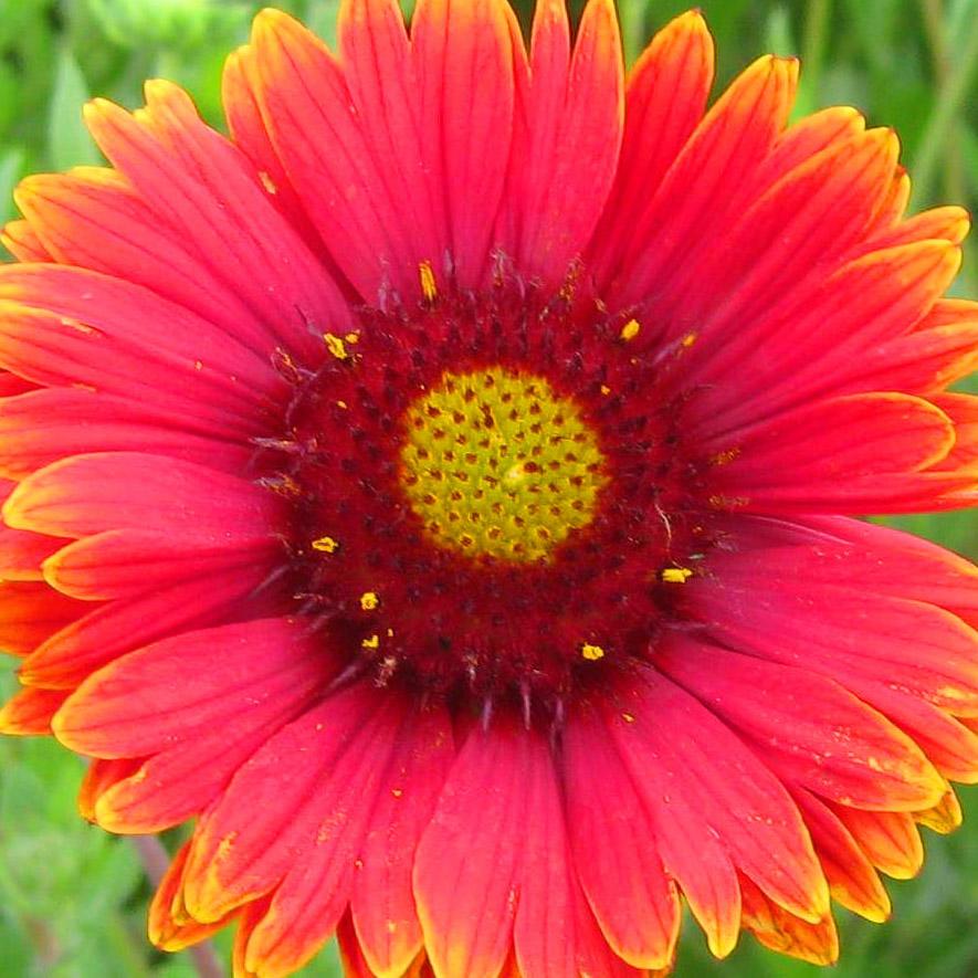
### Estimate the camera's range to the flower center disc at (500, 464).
21 cm

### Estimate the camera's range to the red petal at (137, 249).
20 cm

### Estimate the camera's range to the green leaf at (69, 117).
26 cm

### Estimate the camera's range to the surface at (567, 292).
22 cm

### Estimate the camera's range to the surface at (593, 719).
21 cm

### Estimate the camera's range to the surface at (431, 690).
21 cm

